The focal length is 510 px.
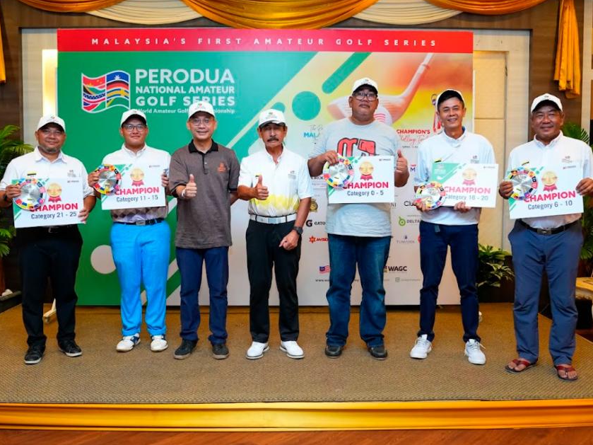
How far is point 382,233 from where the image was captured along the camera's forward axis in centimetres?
333

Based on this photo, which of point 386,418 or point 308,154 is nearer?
point 386,418

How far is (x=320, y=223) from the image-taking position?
4.76 metres

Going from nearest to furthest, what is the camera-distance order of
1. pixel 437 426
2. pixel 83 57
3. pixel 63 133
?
pixel 437 426, pixel 63 133, pixel 83 57

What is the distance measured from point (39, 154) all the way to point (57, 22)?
2.32 m

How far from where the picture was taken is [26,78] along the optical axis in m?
5.10

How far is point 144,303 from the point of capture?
190 inches

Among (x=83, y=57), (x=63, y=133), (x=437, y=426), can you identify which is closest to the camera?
(x=437, y=426)

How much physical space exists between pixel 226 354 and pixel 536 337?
6.60 ft

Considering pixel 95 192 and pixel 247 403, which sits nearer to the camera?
pixel 247 403

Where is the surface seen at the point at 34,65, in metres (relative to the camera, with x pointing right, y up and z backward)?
(-2.63, 1.58, -5.08)

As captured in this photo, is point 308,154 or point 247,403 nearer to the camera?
point 247,403

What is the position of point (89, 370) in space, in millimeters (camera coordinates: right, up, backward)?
(-1318, -940, -3227)

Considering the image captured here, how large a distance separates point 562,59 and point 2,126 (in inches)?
219

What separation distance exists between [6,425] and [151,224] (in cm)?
145

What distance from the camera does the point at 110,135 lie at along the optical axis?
4.64 meters

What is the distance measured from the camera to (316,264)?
15.7ft

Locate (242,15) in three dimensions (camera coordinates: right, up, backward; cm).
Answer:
(-52, 199, -489)

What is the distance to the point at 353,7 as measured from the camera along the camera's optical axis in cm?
494

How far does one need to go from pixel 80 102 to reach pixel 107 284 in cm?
168

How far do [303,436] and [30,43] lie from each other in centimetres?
462

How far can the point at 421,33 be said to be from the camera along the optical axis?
4674mm

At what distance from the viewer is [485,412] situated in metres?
2.78
